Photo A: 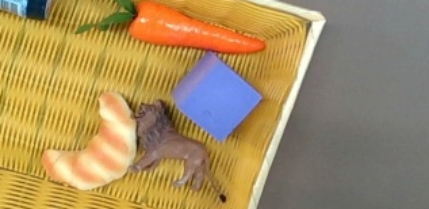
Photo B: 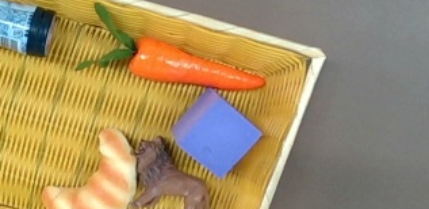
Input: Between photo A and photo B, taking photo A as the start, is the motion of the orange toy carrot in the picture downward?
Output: yes
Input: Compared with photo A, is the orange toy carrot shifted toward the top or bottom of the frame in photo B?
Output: bottom
